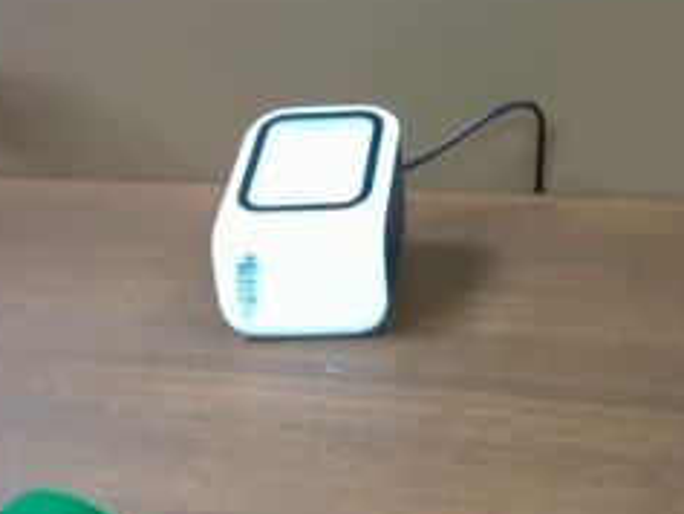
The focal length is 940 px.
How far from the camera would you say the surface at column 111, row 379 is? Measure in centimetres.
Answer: 50.2
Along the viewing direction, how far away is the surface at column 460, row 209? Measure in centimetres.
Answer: 62.8
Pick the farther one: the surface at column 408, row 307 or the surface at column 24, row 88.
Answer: surface at column 24, row 88
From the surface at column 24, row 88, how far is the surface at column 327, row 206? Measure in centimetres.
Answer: 35.8
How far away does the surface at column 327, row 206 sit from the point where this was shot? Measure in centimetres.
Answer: 50.0
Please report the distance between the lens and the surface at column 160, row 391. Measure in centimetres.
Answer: 48.6
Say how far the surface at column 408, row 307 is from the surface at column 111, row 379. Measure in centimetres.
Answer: 15.4
